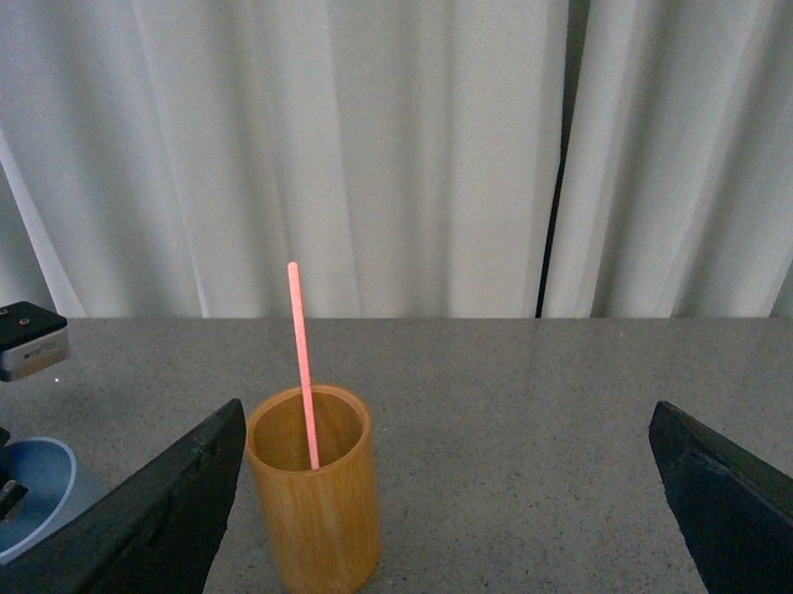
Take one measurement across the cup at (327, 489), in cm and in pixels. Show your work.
Real span ≈ 7.1 cm
Endpoints: (258, 494), (375, 486)
Span in pixels = √((375 − 258)² + (494 − 486)²) = 117 px
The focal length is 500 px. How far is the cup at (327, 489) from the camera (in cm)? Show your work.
Distance = focal length × real span ÷ span in pixels = 500 × 7.1 ÷ 117 = 30.3 cm
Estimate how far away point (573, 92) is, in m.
0.548
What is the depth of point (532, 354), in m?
0.581
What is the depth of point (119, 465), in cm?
44.5
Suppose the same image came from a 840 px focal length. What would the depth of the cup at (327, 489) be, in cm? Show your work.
Distance = focal length × real span ÷ span in pixels = 840 × 7.1 ÷ 117 = 51.0 cm
